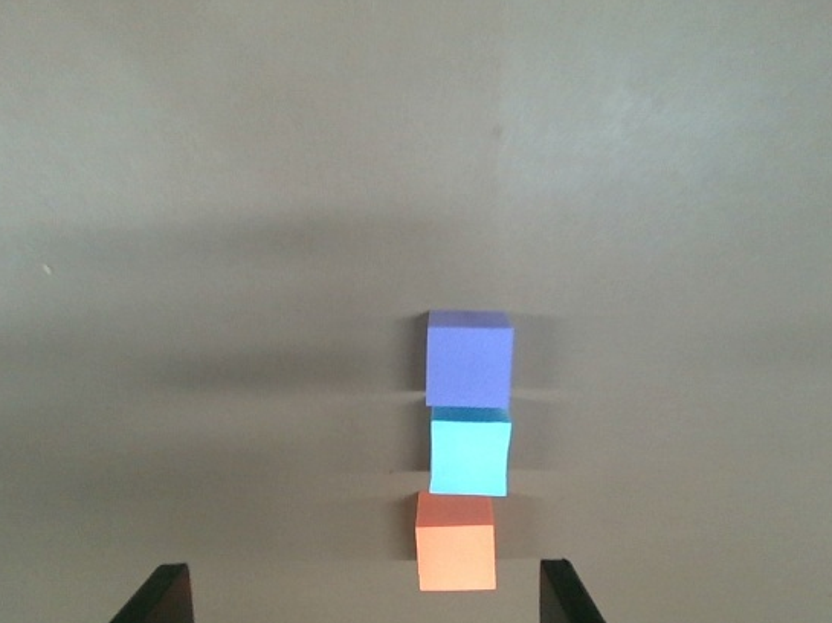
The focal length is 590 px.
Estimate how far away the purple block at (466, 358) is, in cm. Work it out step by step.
Actual span ~ 5.9 cm
Endpoints: (428, 357), (512, 360)
Span in the image = sqrt((512 - 428)**2 + (360 - 357)**2) = 84 px
Distance = focal length * actual span / span in the image = 590 * 5.9 / 84 = 41.4 cm
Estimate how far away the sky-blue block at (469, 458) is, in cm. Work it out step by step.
Actual span ~ 6.6 cm
Endpoints: (469, 493), (471, 408)
Span in the image = sqrt((471 - 469)**2 + (493 - 408)**2) = 85 px
Distance = focal length * actual span / span in the image = 590 * 6.6 / 85 = 45.8 cm
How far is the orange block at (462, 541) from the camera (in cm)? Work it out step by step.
Actual span ~ 6.0 cm
Endpoints: (417, 541), (493, 541)
Span in the image = 493 - 417 = 76 px
Distance = focal length * actual span / span in the image = 590 * 6.0 / 76 = 46.6 cm
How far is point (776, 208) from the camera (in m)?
0.43
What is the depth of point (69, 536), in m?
0.56
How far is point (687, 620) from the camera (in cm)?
54.1
